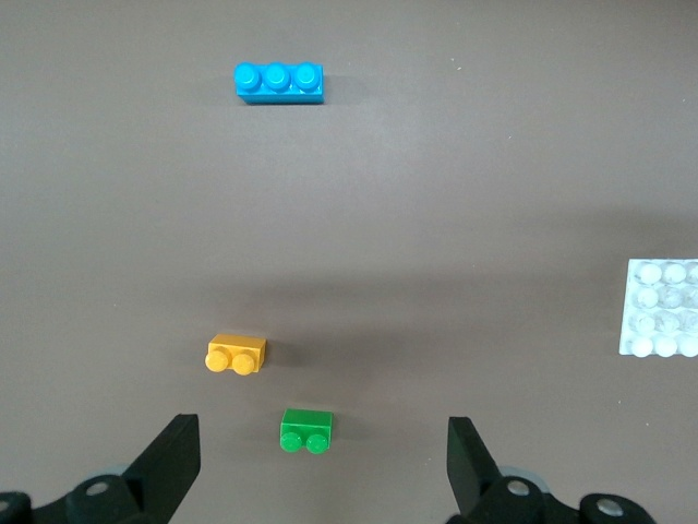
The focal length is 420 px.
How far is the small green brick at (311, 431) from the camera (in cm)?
52.1
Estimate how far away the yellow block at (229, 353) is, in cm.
49.0
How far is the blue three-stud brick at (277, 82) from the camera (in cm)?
44.4
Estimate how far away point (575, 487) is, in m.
0.59
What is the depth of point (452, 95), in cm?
49.6
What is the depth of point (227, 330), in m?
0.54
